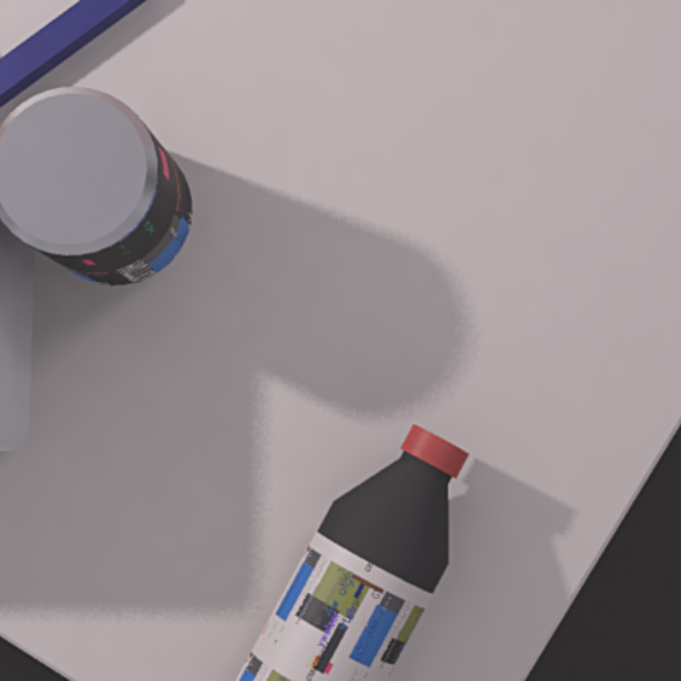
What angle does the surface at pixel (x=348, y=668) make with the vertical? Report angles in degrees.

64°

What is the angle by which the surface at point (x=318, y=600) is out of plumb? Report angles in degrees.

64°

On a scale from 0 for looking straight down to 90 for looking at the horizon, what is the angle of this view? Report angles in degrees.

7°

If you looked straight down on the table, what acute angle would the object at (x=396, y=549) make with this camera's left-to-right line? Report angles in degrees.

61°

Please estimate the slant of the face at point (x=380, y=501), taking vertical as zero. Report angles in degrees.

53°

